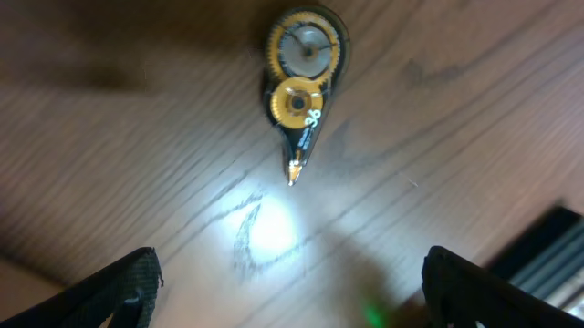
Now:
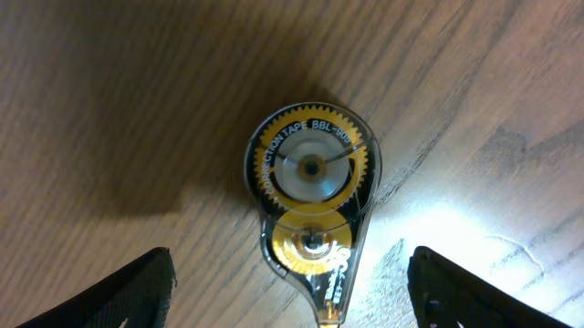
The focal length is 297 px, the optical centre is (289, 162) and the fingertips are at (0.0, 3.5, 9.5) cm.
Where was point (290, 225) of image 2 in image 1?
[286, 89]
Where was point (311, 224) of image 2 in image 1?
[301, 88]
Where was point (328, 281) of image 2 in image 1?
[302, 133]
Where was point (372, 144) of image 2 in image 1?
[345, 44]
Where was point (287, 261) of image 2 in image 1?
[278, 115]
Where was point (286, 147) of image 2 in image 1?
[296, 33]
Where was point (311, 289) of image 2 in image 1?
[289, 137]
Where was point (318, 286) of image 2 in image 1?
[295, 136]
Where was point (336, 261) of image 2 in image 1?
[310, 119]
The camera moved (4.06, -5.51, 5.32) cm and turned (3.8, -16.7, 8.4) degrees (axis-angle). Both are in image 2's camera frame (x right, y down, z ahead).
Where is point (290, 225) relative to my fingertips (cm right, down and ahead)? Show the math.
In image 1: (286, 89)
Lens distortion: small
Without the rotation = (286, 89) rotated by (-3.8, 16.7, -8.4) degrees = (364, 102)
Parallax in y = 102 - 225 = -123 px
Pixels from centre = 102 - 162 = -60 px
Depth = (focal length × move down - pixels from centre × move ahead) / parallax = (297 × (-5.51) - (-60) × 5.32) / (-123) = (-1636.47 - (-319.2)) / (-123) = -1317.27 / (-123) = 10.7 cm
Right of the camera = (x - centre x) × depth / focal length = (290 - 289) × 10.7 / 297 = 0.0 cm
Down from the camera = (y - centre y) × depth / focal length = (225 - 162) × 10.7 / 297 = 2.3 cm
From the fingertips = (right, down, depth) - fingertips = (0.0, 2.3, 10.7) - (0.0, 3.5, 9.5) = (0.0, -1.2, 1.2) cm
If I closed now, would that point be between the fingertips? no
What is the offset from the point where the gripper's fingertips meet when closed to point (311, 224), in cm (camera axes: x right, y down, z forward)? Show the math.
In image 1: (301, 88)
Lens distortion: small
Without the rotation = (301, 88) rotated by (-3.8, 16.7, -8.4) degrees = (380, 98)
Parallax in y = 98 - 224 = -126 px
Pixels from centre = 98 - 162 = -64 px
Depth = (focal length × move down - pixels from centre × move ahead) / parallax = (297 × (-5.51) - (-64) × 5.32) / (-126) = (-1636.47 - (-340.48)) / (-126) = -1295.99 / (-126) = 10.3 cm
Right of the camera = (x - centre x) × depth / focal length = (311 - 289) × 10.3 / 297 = 0.8 cm
Down from the camera = (y - centre y) × depth / focal length = (224 - 162) × 10.3 / 297 = 2.2 cm
From the fingertips = (right, down, depth) - fingertips = (0.8, 2.2, 10.3) - (0.0, 3.5, 9.5) = (0.8, -1.3, 0.8) cm
If I closed now, would that point be between the fingertips? maybe
